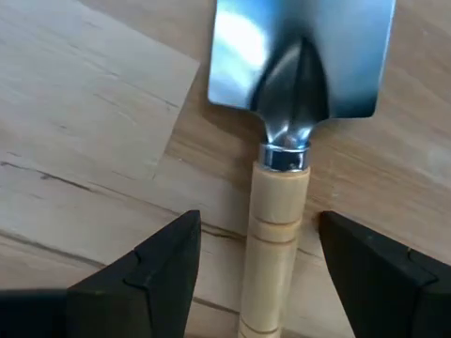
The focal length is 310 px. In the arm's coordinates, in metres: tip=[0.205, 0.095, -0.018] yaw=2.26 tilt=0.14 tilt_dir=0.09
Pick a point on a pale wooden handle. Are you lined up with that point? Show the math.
Pale wooden handle: pixel (272, 253)
Going straight down, the gripper lands at: (267, 221)
Error right in the image: about 0.002 m
Error up in the image: about -0.001 m
Image right, in the arm's axes = (cos(yaw), sin(yaw)) = (cos(2.26), sin(2.26)) = (-0.636, 0.772)
Image up, in the arm's axes = (-sin(yaw), cos(yaw)) = (-0.772, -0.636)
Move = error right * image right + error up * image up = 0.002 * (-0.636, 0.772) + (-0.001) * (-0.772, -0.636) = (-0.001, 0.002) m
Target = tip + move = (0.205, 0.095) + (-0.001, 0.002) = (0.204, 0.097) m
Length of the move = sqrt((-0.001)^2 + 0.002^2) = 0.002 m
Lined up (within 0.02 m)? 0.002 < 0.02, so yes
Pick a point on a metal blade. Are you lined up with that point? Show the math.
Metal blade: pixel (302, 56)
Going straight down, the gripper lands at: (267, 221)
Error right in the image: about 0.006 m
Error up in the image: about 0.056 m
Image right, in the arm's axes = (cos(yaw), sin(yaw)) = (cos(2.26), sin(2.26)) = (-0.636, 0.772)
Image up, in the arm's axes = (-sin(yaw), cos(yaw)) = (-0.772, -0.636)
Move = error right * image right + error up * image up = 0.006 * (-0.636, 0.772) + 0.056 * (-0.772, -0.636) = (-0.047, -0.031) m
Target = tip + move = (0.205, 0.095) + (-0.047, -0.031) = (0.158, 0.064) m
Length of the move = sqrt((-0.047)^2 + (-0.031)^2) = 0.056 m
Lined up (within 0.02 m)? 0.056 >= 0.02, so no
